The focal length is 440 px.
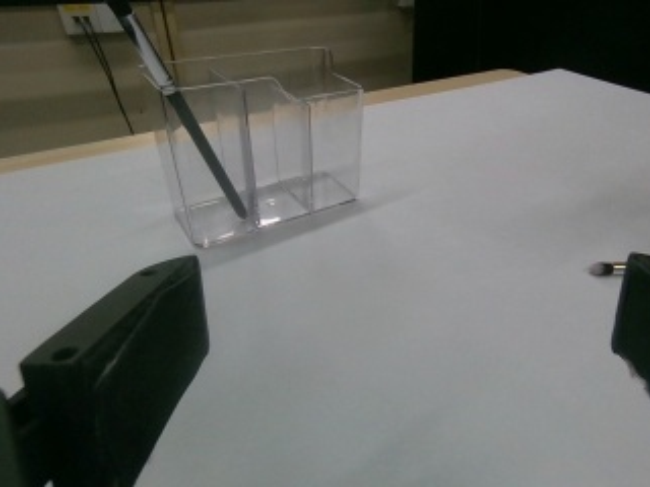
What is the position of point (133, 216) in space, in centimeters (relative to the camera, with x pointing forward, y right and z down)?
(32.7, -13.6, -2.0)

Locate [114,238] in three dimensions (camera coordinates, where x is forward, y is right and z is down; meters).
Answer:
(0.304, -0.138, -0.003)

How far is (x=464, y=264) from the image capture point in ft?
0.89

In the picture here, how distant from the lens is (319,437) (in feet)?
0.60

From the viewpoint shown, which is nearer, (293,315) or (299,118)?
(293,315)

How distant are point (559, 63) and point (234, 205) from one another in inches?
50.33

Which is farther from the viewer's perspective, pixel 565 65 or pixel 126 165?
pixel 565 65

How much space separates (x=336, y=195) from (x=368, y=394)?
0.16 meters

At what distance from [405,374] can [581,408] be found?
8.0cm

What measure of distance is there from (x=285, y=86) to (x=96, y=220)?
0.16 m

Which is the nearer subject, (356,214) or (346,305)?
(346,305)

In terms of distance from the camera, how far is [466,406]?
0.626 feet

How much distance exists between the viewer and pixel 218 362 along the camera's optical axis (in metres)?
0.22

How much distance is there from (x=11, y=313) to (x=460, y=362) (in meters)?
0.24

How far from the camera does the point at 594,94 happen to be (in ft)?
1.83

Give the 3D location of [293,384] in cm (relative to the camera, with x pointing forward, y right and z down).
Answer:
(20.4, -1.4, 6.5)

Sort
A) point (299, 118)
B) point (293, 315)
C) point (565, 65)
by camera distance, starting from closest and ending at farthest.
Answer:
point (293, 315) → point (299, 118) → point (565, 65)

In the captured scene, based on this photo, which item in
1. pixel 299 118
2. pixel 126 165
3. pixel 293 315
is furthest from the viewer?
pixel 126 165

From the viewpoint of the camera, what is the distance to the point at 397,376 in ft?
0.68

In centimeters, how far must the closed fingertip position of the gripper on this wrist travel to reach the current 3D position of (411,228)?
20.1

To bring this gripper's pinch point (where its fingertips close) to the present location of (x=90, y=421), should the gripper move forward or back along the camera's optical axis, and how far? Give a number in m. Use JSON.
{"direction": "back", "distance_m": 0.051}

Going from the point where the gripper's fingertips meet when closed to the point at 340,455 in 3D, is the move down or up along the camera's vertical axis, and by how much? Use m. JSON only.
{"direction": "down", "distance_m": 0.077}

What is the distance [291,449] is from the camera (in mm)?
179

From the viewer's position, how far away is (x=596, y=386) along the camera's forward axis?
7.68 inches

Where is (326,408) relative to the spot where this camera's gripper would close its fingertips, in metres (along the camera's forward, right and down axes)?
(0.081, -0.019, 0.065)

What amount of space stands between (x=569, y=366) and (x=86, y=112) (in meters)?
1.48

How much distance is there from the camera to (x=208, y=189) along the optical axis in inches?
10.65
